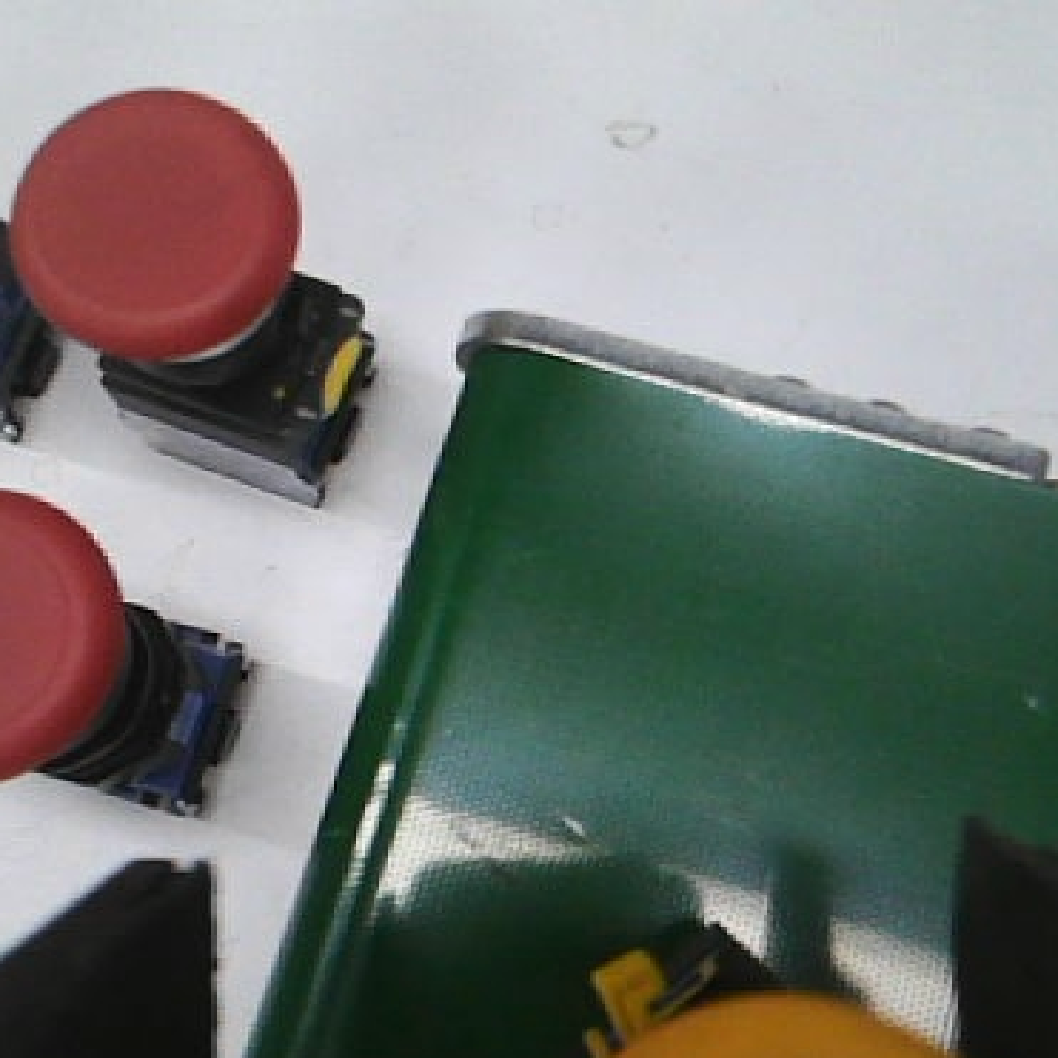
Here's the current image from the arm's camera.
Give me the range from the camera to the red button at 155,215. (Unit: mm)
185

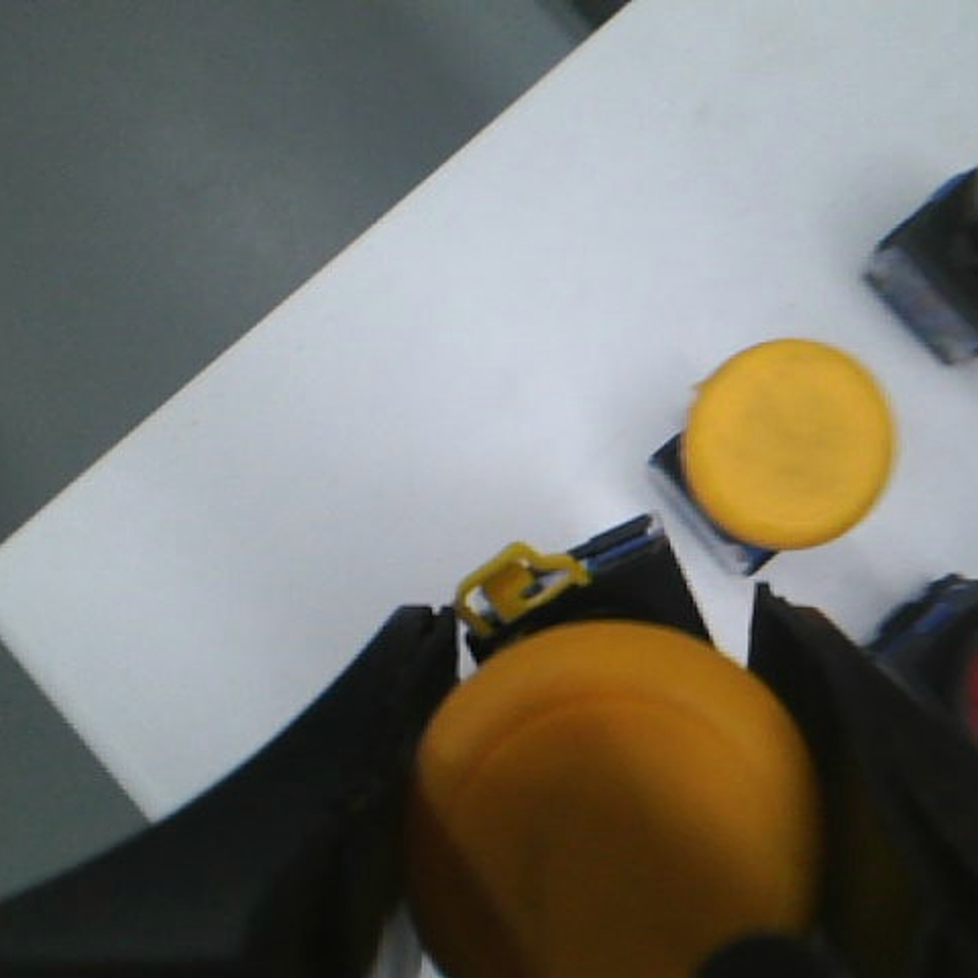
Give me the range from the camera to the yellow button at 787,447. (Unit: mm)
174

